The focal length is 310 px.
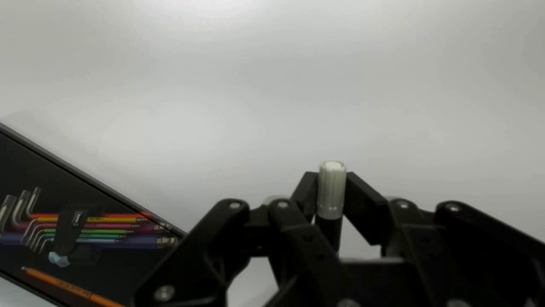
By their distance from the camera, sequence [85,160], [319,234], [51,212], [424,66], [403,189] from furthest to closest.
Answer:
[424,66] > [403,189] > [85,160] > [51,212] > [319,234]

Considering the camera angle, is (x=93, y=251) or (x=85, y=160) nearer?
(x=93, y=251)

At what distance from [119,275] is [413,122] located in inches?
14.36

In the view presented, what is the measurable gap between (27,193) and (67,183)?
0.030 metres

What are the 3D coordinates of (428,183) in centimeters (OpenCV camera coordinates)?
(19.3, 3.5, 39.1)

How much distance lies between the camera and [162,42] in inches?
13.11

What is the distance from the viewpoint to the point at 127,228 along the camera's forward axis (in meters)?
0.274

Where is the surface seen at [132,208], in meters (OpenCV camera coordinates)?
(-0.126, 0.047, 0.278)

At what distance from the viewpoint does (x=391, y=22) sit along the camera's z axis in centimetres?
40.6

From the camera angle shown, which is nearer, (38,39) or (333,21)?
(38,39)

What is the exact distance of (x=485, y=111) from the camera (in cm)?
42.5

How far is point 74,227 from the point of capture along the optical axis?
0.264 metres

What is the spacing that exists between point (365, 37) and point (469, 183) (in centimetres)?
23.2

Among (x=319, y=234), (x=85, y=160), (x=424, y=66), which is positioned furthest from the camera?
(x=424, y=66)

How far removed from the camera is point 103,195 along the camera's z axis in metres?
0.274

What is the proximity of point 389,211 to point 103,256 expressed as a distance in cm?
24.8

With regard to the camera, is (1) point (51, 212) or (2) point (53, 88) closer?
(1) point (51, 212)

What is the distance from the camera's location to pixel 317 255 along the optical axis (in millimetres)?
90

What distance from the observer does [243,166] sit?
1.111 feet

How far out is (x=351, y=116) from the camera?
377mm

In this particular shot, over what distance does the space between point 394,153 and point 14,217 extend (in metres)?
0.387

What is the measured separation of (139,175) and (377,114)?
28.2cm

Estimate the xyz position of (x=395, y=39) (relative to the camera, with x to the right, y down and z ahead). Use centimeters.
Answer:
(15.7, -15.0, 40.5)
